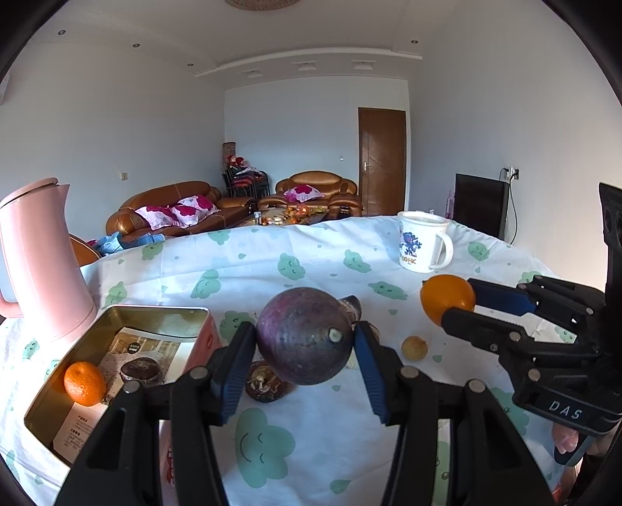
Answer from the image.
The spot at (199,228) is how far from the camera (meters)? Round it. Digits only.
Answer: 2.31
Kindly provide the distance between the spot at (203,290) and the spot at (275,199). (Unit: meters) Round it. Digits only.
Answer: 3.28
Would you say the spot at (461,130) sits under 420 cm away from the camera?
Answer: yes
